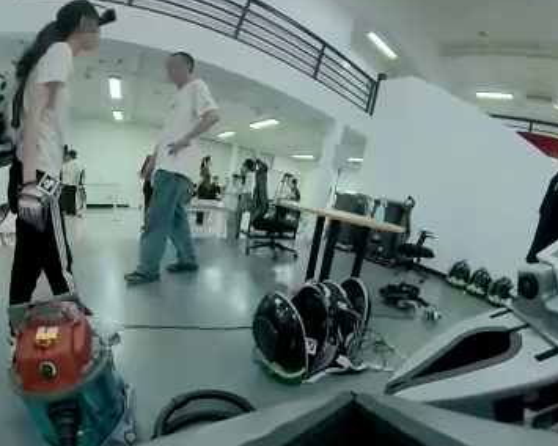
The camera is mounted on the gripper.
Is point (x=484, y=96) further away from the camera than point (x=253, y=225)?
yes
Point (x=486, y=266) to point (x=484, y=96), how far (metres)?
~5.43 meters
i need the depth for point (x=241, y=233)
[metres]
Roughly 4.15 meters.
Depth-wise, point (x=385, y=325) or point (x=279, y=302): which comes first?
Looks like point (x=279, y=302).
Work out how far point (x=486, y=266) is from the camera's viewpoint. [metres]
Roughly 2.61 meters from the viewpoint.
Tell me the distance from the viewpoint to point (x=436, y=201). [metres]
It's about 3.27 meters away.
